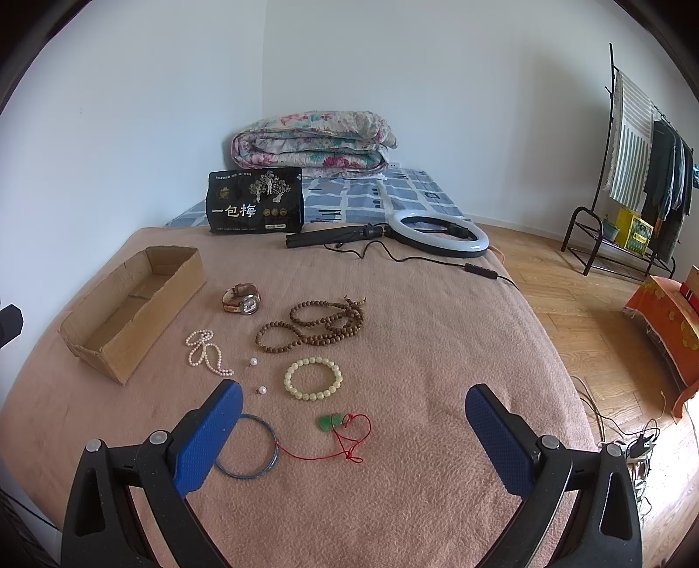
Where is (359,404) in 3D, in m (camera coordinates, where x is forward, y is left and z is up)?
(0.268, -0.008, -0.106)

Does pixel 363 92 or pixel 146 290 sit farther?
pixel 363 92

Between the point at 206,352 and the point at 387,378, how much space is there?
23.1 centimetres

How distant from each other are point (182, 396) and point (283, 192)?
0.473 metres

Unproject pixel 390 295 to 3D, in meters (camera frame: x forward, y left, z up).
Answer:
(0.423, -0.062, 0.013)

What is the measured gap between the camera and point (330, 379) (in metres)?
0.290

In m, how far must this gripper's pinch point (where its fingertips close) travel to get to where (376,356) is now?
0.195

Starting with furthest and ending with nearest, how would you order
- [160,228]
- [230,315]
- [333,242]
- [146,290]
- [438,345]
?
1. [160,228]
2. [333,242]
3. [146,290]
4. [230,315]
5. [438,345]

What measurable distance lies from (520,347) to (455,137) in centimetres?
153.6

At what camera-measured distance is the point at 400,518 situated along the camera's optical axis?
0.568 feet

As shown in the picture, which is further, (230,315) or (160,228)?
(160,228)

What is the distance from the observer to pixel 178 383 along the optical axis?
0.267 meters

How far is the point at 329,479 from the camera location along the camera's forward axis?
0.665 ft

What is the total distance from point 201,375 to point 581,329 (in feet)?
4.313

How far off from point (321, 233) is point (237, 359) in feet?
1.088

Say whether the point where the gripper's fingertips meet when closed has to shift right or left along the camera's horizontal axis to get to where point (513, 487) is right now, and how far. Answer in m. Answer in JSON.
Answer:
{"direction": "right", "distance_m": 0.049}

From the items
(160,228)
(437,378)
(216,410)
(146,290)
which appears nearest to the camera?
(216,410)

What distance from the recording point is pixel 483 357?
0.320 m

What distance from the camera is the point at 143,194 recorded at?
23.69 inches

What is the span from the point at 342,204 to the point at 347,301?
1.769 ft

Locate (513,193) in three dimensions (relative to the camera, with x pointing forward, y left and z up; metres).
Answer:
(1.507, -1.117, 0.758)

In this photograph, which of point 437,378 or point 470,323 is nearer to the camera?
point 437,378

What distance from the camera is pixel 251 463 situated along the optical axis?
0.208 metres

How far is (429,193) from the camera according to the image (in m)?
1.022

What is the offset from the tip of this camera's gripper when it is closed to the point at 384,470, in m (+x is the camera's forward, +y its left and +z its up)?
(0.081, -0.028, -0.116)

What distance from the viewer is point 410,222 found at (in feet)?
2.286

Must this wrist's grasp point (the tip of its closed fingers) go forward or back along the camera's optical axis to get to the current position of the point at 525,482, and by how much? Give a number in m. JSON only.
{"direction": "back", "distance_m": 0.077}
